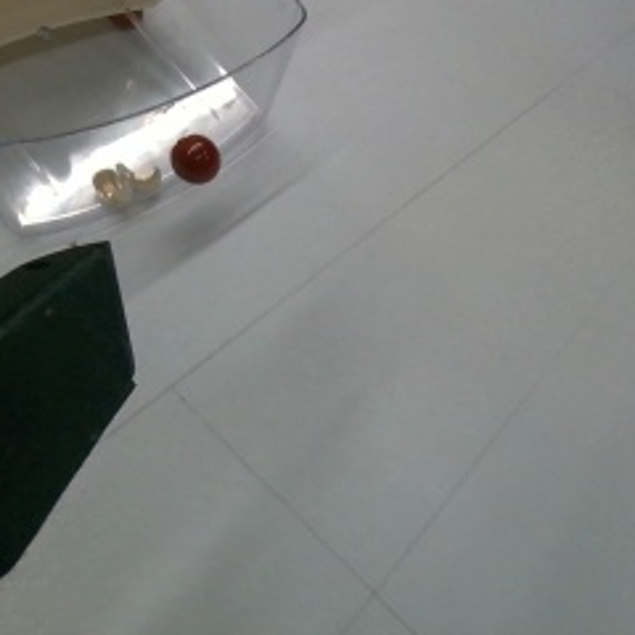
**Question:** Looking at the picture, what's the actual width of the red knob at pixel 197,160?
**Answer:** 0.017 metres.

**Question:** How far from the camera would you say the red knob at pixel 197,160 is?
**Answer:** 0.202 metres.

